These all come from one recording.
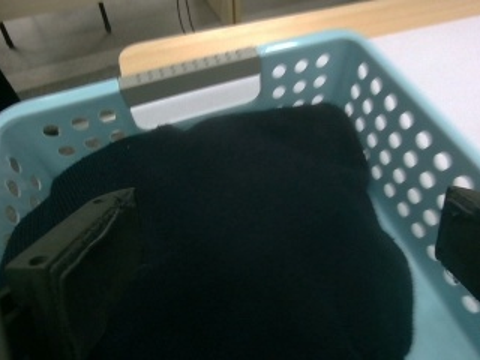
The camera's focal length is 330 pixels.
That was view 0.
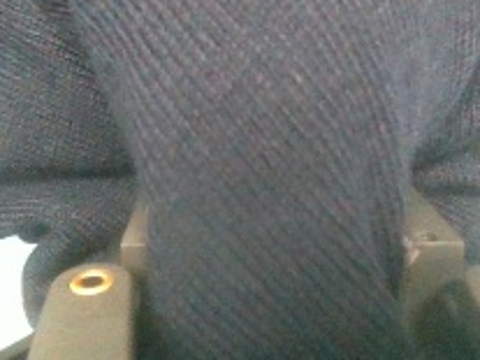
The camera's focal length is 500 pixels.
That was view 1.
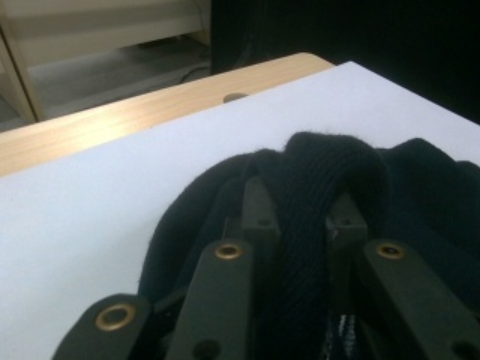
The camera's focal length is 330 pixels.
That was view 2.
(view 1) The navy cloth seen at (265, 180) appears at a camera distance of 3 in.
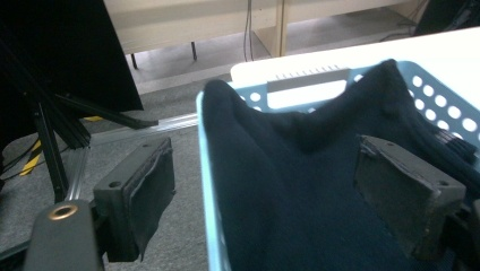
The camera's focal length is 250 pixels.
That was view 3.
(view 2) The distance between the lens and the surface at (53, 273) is 9 in.
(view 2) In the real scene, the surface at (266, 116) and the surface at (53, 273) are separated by 11 in, point to point.
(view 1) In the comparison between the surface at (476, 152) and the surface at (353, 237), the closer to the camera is the surface at (353, 237).
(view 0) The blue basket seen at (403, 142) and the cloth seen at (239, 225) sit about 4 in from each other.
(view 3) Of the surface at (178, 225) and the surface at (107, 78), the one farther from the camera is the surface at (107, 78).
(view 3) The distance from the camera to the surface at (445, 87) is 8 in.
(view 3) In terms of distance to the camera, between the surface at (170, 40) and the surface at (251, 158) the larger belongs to the surface at (170, 40).
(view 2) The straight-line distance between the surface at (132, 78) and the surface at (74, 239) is 66 in.
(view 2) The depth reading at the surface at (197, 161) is 13 in.
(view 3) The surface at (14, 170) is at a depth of 44 in.
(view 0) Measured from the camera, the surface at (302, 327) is 6 in away.
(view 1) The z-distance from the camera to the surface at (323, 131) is 3 in.
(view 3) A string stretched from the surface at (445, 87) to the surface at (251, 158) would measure 7 in.
